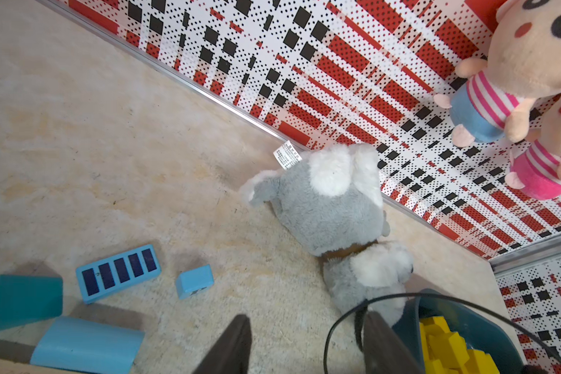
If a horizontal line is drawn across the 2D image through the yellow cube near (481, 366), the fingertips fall above it.
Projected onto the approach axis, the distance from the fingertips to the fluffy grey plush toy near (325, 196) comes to 194 mm.
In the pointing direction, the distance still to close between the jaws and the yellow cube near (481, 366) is 135 mm.
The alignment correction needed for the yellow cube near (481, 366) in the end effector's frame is 246 mm to the right and 276 mm down.
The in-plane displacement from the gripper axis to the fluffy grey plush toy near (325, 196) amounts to 23 mm to the right and 53 mm down.
